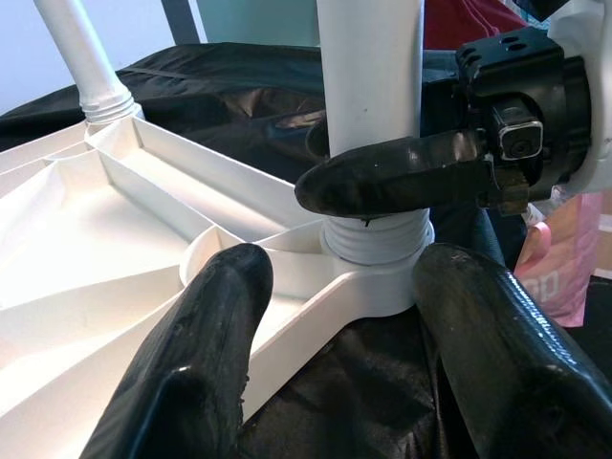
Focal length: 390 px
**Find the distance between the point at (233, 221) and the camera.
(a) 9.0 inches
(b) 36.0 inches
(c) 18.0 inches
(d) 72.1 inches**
(a) 9.0 inches

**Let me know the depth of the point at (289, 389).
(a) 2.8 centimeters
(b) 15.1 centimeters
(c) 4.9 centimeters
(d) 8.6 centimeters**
(b) 15.1 centimeters

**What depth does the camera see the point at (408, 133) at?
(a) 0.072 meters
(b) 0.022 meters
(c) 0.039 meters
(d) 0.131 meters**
(d) 0.131 meters

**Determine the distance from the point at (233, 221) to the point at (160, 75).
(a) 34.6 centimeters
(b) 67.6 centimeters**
(a) 34.6 centimeters

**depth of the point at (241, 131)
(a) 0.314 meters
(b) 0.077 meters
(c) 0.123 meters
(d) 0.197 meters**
(a) 0.314 meters

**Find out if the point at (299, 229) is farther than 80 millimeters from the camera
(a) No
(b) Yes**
(b) Yes

